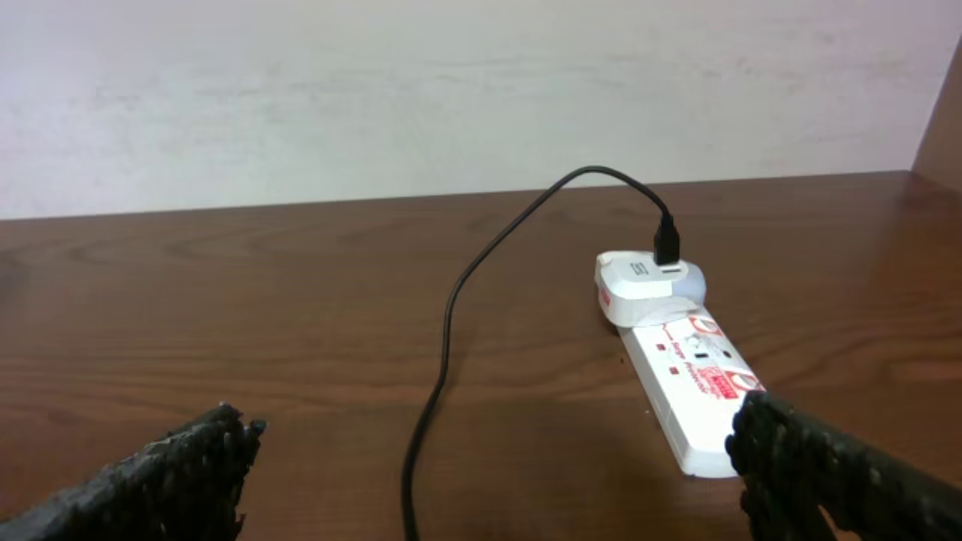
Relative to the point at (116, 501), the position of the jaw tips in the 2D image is higher.
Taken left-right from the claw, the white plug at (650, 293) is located 11.5 cm right.
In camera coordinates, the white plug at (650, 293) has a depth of 32.8 cm.
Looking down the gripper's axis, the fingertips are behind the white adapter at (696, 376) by 16.8 cm.
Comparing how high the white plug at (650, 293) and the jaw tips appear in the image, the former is higher.
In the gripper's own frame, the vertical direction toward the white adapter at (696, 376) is down.
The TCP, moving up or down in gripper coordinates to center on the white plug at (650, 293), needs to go 8.1 cm down.
